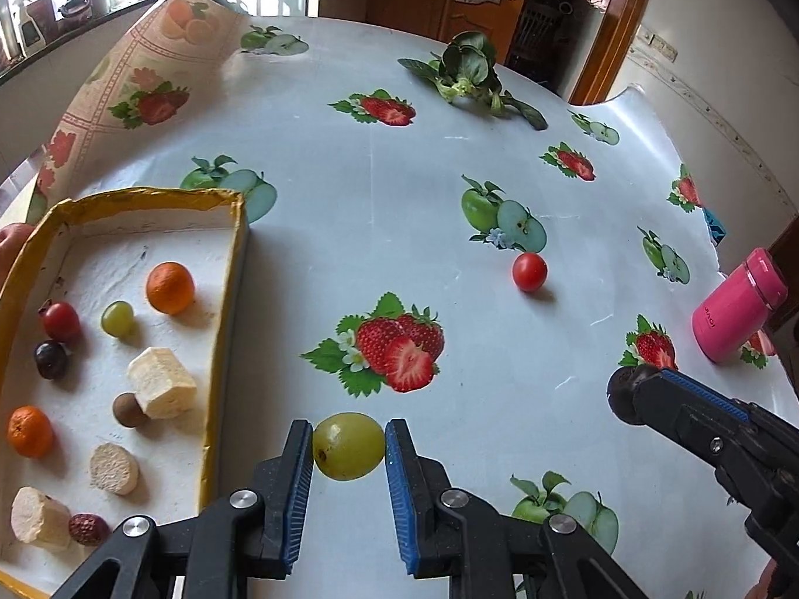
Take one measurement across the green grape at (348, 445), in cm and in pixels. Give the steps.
Real size ≈ 2.3 cm
Endpoints: (348, 412), (348, 480)
Apparent size = 480 − 412 = 68 px
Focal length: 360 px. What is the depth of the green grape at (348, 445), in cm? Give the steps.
Distance from the camera = focal length × real size ÷ apparent size = 360 × 2.3 ÷ 68 = 12.2 cm
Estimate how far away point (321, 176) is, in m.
0.293
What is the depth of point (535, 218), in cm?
30.7
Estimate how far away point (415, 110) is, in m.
0.340
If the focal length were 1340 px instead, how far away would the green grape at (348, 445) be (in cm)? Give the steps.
Distance from the camera = focal length × real size ÷ apparent size = 1340 × 2.3 ÷ 68 = 45.3 cm
